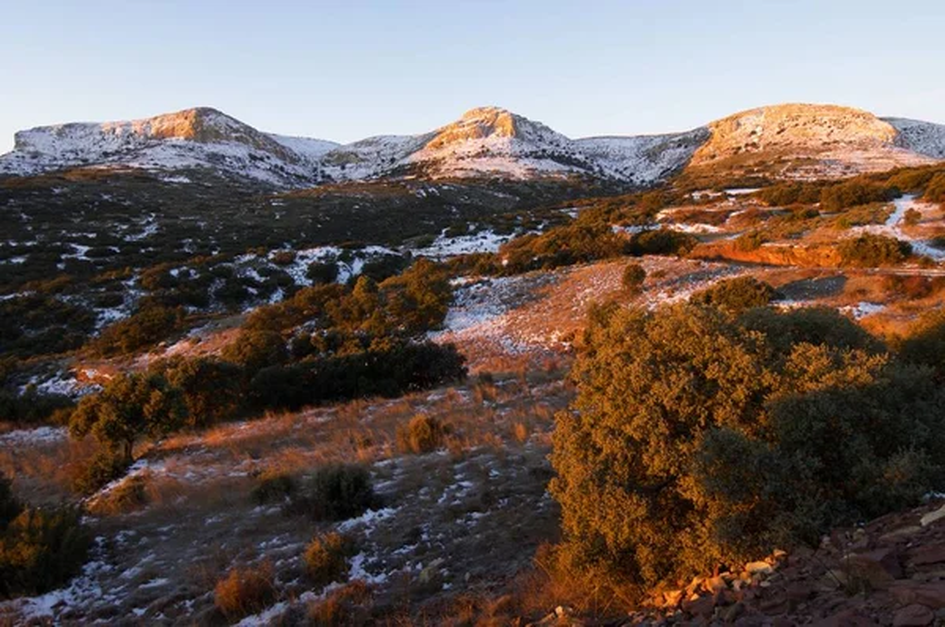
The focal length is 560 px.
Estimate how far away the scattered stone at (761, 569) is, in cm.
430.9
